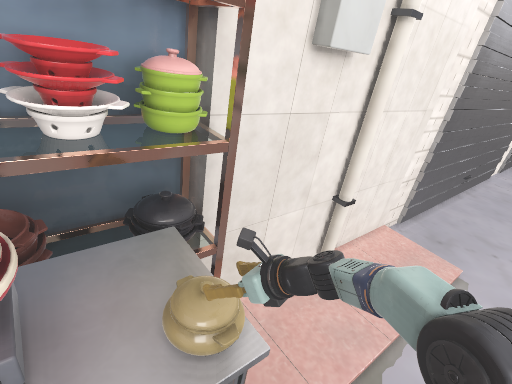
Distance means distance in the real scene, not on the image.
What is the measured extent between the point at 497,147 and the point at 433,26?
3.514 metres

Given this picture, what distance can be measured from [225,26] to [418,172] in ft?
8.189

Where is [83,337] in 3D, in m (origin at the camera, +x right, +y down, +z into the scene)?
(-0.352, 0.297, 0.586)

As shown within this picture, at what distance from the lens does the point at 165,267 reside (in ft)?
2.593

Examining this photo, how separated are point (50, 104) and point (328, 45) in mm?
1008

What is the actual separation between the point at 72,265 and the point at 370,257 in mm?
2166

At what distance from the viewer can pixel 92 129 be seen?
0.795 m

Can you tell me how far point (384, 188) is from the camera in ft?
8.042

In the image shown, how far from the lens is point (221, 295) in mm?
490

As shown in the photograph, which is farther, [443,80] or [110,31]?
[443,80]

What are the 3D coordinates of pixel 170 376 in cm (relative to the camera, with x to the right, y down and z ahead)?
(-16.3, 35.1, 54.6)

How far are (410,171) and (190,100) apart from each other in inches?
93.87

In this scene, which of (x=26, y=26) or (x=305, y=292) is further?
(x=26, y=26)

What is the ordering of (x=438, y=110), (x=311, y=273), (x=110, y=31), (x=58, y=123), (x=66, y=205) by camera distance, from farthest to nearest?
(x=438, y=110) → (x=66, y=205) → (x=110, y=31) → (x=58, y=123) → (x=311, y=273)

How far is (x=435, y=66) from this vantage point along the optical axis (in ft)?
6.636

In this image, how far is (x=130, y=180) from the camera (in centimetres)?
119.0

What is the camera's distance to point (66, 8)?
2.732 feet

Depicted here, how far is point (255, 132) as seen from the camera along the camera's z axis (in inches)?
50.27

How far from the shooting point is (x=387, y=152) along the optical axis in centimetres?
217.4

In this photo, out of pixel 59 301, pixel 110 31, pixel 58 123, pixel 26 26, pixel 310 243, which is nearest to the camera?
pixel 59 301

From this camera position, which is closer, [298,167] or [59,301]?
[59,301]

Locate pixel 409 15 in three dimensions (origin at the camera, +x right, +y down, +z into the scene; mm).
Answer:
(752, -865, 1406)

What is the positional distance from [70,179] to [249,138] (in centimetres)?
71.2
